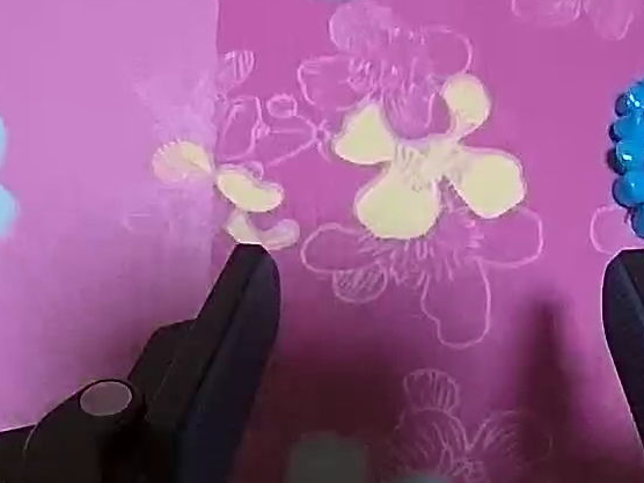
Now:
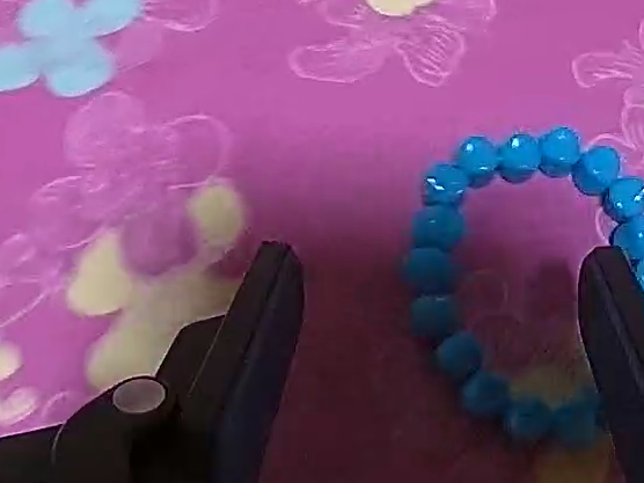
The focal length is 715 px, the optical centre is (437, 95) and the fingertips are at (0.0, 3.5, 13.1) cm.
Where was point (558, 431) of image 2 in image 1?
out of view
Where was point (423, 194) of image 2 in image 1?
[619, 107]
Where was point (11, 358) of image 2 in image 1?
[273, 194]
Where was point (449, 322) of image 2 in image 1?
out of view
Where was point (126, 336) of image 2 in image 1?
[392, 183]
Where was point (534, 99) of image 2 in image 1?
out of view
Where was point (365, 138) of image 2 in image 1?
[571, 65]
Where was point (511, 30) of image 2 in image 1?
out of view
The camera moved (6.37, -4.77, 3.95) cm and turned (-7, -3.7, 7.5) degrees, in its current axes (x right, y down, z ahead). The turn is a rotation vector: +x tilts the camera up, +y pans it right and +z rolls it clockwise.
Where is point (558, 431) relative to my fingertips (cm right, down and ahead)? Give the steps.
In image 1: out of view, so can't triangulate
Depth: about 12.8 cm
Right of the camera: about 2.4 cm
Down from the camera: about 6.6 cm
From the fingertips = (right, down, depth) - fingertips = (2.4, 6.6, 12.8) - (0.0, 3.5, 13.1) = (2.4, 3.1, -0.3) cm
Between the fingers? no
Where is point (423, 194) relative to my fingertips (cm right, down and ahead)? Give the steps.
In image 1: (619, 107)
Lens distortion: small
Without the rotation = (619, 107) rotated by (7, 3.7, -7.5) degrees = (665, -9)
Disparity in x = 665 - 423 = 242 px
Pixels from centre = 665 - 437 = 228 px
Depth = (focal length * move right - pixels from centre * move ahead) / disparity = (715 * 6.37 - 228 * 3.95) / 242 = (4554.55 - 900.6) / 242 = 3653.95 / 242 = 15.1 cm
Right of the camera = (x - centre x) * depth / focal length = (423 - 437) * 15.1 / 715 = -0.3 cm
Down from the camera = (y - centre y) * depth / focal length = (194 - 95) * 15.1 / 715 = 2.1 cm
From the fingertips = (right, down, depth) - fingertips = (-0.3, 2.1, 15.1) - (0.0, 3.5, 13.1) = (-0.3, -1.4, 2.0) cm
Between the fingers? no
